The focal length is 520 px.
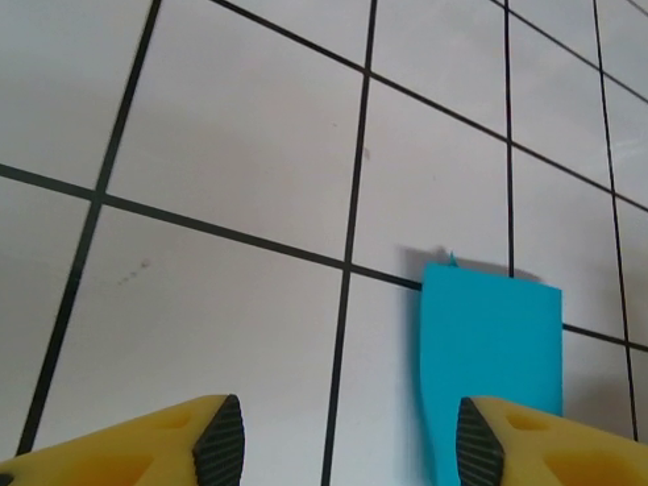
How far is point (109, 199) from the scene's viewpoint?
179mm

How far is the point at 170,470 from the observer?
0.219ft

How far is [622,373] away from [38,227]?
1.003 ft

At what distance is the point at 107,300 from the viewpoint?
17.1cm

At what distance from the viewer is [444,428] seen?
0.221 metres

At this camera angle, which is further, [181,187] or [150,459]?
[181,187]

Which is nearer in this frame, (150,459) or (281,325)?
(150,459)

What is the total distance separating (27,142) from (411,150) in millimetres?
164

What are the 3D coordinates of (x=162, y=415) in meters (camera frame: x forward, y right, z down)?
(0.083, -0.025, 0.027)

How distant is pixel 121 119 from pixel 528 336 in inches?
8.08

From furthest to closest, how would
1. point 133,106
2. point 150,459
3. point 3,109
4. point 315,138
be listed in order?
1. point 315,138
2. point 133,106
3. point 3,109
4. point 150,459

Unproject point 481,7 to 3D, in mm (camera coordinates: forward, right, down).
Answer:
(316, 98, -147)

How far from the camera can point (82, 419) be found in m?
0.160

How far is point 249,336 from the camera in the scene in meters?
0.192

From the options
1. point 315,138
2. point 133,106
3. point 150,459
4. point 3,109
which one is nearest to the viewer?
point 150,459

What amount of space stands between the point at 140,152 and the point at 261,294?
0.222ft

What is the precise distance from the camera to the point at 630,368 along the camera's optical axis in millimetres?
302

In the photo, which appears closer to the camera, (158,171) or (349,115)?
(158,171)

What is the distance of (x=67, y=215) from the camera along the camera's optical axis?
172 millimetres

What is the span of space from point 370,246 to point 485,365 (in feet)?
0.254

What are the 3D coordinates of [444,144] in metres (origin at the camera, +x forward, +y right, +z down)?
(0.268, 0.063, -0.052)

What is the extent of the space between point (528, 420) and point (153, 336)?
0.131m

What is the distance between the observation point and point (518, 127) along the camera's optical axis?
0.305 metres
